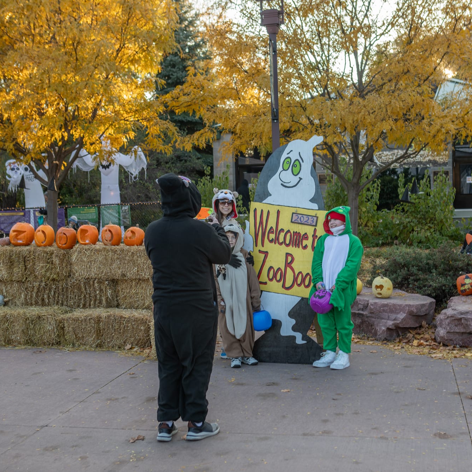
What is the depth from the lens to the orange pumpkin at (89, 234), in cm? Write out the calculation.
Edges: (76, 234), (98, 234)
True span across the line of sight ≈ 27.6 cm
Apparent span = 98 - 76 = 22 px
Focal length ≈ 580 px
Distance from the camera = focal length · true span / apparent span = 580 · 27.6 / 22 = 727.6 cm
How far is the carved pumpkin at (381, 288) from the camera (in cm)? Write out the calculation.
Edges: (382, 275), (382, 298)
True span across the line of sight ≈ 27.4 cm
Apparent span = 298 - 275 = 23 px
Distance from the camera = focal length · true span / apparent span = 580 · 27.4 / 23 = 691.0 cm
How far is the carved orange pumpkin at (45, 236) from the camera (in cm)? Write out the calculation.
Edges: (44, 224), (44, 246)
True span across the line of sight ≈ 27.7 cm
Apparent span = 246 - 224 = 22 px
Distance from the camera = focal length · true span / apparent span = 580 · 27.7 / 22 = 730.3 cm
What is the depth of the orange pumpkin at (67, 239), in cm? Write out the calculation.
Edges: (65, 227), (65, 249)
True span across the line of sight ≈ 27.2 cm
Apparent span = 249 - 227 = 22 px
Distance from the camera = focal length · true span / apparent span = 580 · 27.2 / 22 = 717.1 cm
